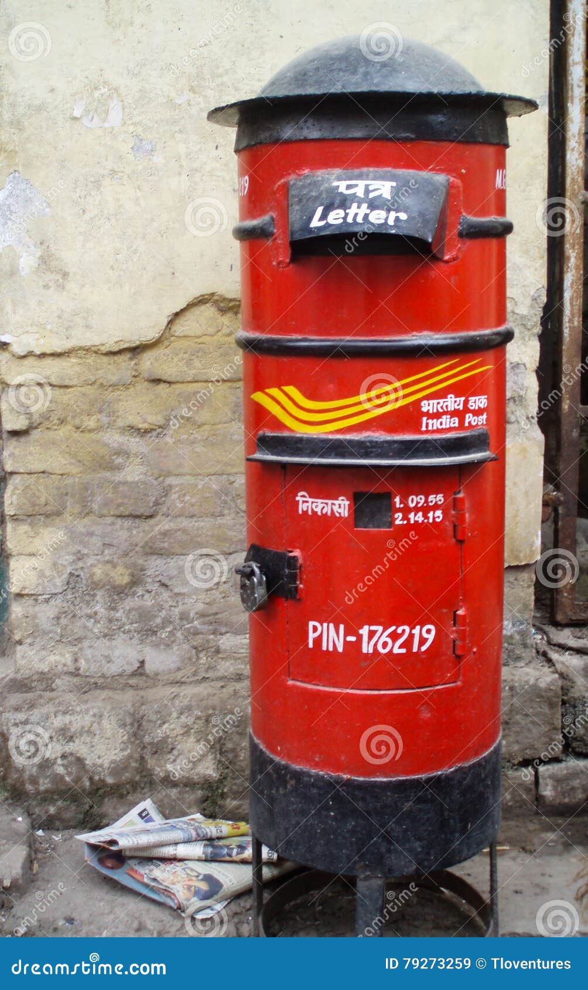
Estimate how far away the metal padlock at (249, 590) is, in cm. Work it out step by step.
Opposite edges: (247, 561), (257, 611)
Real span ≈ 12.5 cm
Span in pixels = √((257 − 247)² + (611 − 561)²) = 51 px
Focal length ≈ 960 px
Distance from the camera = focal length × real span ÷ span in pixels = 960 × 12.5 ÷ 51 = 235.3 cm
